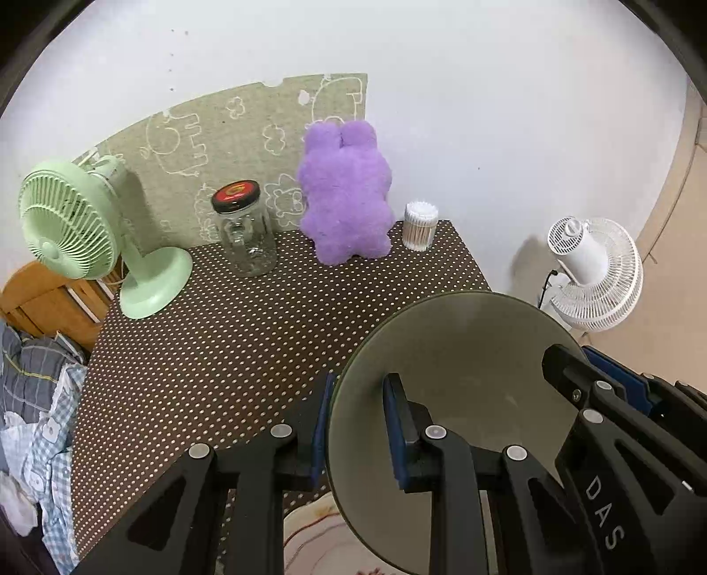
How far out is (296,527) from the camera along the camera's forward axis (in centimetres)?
17.0

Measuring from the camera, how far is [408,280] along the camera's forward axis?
406mm

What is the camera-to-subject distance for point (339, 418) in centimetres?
9.4

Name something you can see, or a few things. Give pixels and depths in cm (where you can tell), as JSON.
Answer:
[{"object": "table", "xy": [221, 345], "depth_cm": 33.3}, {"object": "green mat", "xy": [230, 128], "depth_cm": 32.4}, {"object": "white wall", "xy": [486, 89]}]

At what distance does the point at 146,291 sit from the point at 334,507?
0.44m

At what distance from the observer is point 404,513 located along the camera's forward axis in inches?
3.75

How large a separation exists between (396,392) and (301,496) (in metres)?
0.21

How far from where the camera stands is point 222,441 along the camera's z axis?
25.5 cm

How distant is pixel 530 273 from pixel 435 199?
1.504 ft

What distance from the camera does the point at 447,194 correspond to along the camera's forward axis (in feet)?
1.59

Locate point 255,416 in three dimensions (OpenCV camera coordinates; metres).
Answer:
(-0.115, 0.124, 0.276)

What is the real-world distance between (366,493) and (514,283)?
828 millimetres

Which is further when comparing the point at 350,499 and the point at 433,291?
the point at 433,291

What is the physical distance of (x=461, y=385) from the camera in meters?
0.13

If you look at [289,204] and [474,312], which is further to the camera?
[289,204]

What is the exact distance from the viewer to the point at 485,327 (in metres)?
0.12

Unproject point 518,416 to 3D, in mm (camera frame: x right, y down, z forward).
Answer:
(87, 59, 119)
